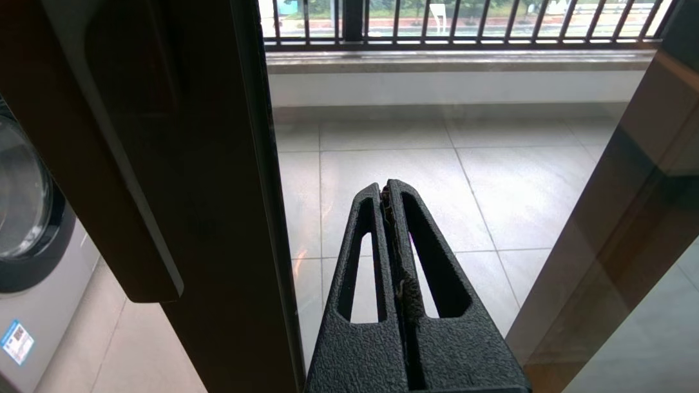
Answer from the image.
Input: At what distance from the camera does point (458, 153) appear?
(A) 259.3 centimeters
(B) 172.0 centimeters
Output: B
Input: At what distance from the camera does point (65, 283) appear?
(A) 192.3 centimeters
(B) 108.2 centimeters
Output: B
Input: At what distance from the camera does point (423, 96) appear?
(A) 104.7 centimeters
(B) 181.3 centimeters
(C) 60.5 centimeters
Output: B
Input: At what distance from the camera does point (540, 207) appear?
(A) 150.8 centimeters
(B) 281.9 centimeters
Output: A
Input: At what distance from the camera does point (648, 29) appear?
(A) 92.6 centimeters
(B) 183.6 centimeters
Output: B
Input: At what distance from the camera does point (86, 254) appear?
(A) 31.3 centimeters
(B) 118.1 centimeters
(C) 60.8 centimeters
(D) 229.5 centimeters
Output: B
